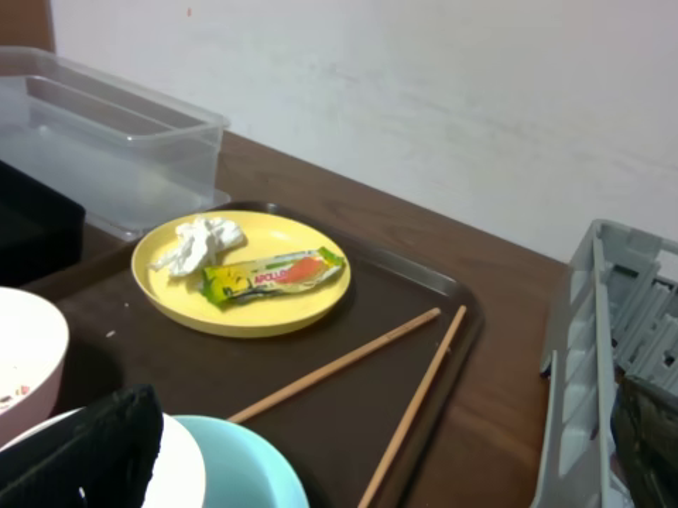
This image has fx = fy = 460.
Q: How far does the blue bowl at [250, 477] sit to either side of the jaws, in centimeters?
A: Left 6.0 cm.
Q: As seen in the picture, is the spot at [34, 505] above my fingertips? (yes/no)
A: No.
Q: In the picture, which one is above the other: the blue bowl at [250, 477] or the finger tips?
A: The finger tips.
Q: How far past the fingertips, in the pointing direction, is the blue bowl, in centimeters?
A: About 8.0 cm.
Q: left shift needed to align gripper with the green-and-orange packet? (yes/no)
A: Yes.
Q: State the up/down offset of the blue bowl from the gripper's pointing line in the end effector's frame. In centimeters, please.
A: Down 11.6 cm.
